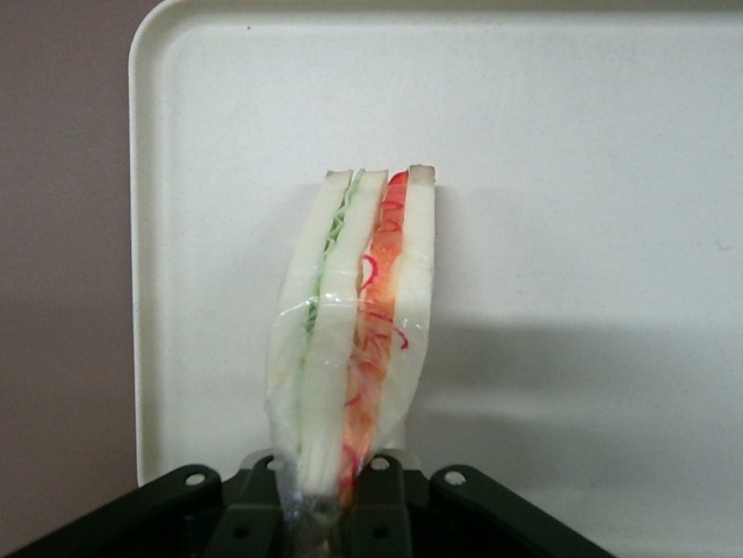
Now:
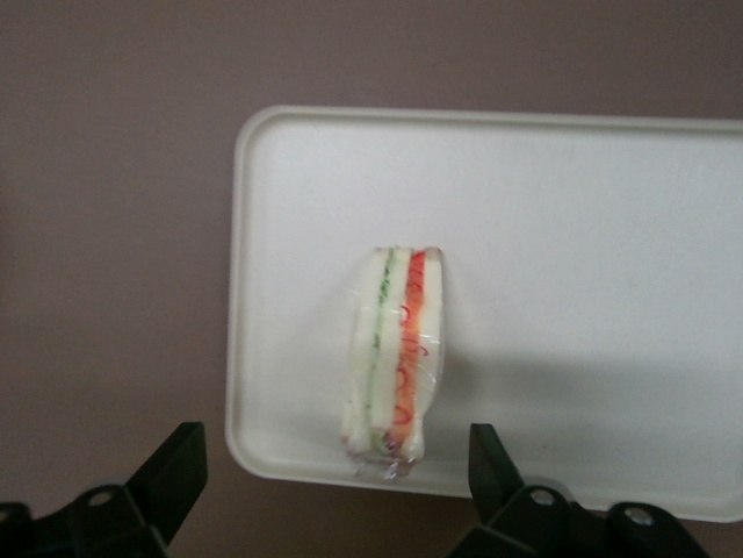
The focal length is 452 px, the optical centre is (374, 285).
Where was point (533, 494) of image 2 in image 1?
on the gripper
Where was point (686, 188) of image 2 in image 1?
out of view
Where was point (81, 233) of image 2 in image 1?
out of view
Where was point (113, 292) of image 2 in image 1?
out of view
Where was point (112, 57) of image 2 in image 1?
out of view
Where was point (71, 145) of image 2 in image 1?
out of view
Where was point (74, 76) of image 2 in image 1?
out of view
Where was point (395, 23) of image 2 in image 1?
out of view
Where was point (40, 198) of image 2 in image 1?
out of view
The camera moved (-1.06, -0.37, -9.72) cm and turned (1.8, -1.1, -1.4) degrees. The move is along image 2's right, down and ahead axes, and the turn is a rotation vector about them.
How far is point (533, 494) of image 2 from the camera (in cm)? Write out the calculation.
In image 1: it moves with the camera, so can't triangulate
Estimated depth ≈ 10.4 cm
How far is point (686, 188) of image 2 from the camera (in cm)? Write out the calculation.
In image 1: out of view, so can't triangulate
Estimated depth ≈ 29.8 cm
